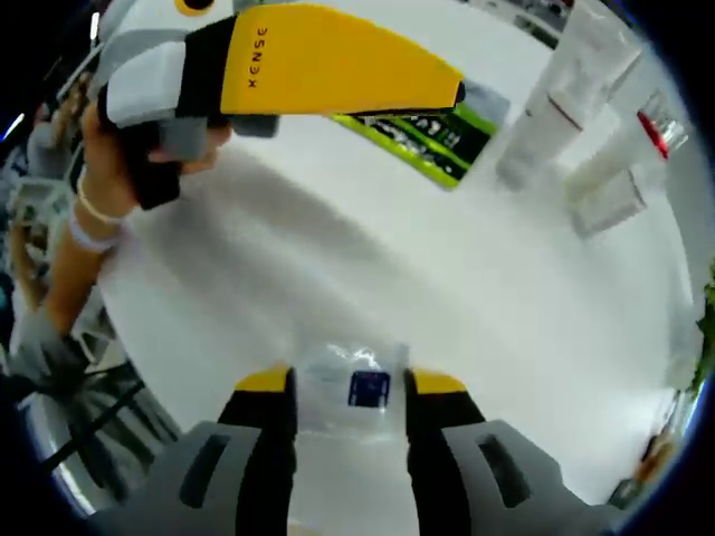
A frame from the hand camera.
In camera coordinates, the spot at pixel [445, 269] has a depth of 13.8 cm.
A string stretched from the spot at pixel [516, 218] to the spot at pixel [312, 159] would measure 15.8 cm.
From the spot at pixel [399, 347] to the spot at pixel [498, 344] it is 6.9 cm.
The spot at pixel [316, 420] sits 12.2 cm from the camera.
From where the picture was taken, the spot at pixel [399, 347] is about 13.0 cm away.
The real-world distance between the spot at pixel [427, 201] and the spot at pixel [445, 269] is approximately 4.7 cm.
